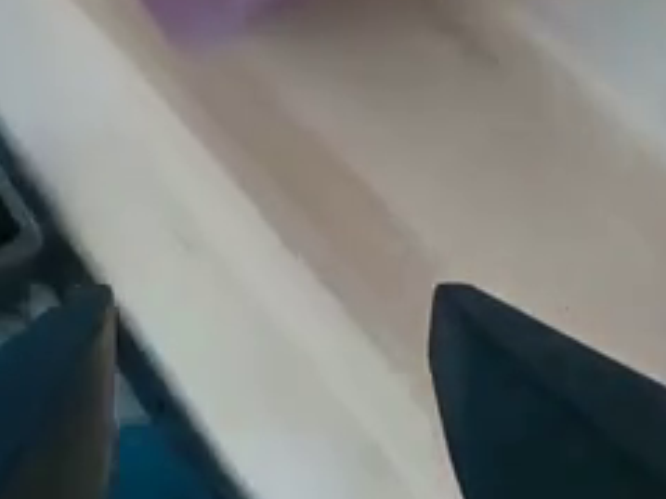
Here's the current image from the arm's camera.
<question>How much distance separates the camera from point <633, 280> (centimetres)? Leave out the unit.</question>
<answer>14.4</answer>
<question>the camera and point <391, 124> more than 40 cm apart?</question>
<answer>no</answer>
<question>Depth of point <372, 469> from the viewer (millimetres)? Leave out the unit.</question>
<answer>197</answer>
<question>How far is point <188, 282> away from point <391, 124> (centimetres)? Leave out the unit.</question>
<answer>8.1</answer>
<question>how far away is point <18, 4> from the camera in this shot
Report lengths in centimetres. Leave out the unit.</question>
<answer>24.9</answer>
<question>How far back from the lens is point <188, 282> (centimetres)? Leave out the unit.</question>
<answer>22.6</answer>
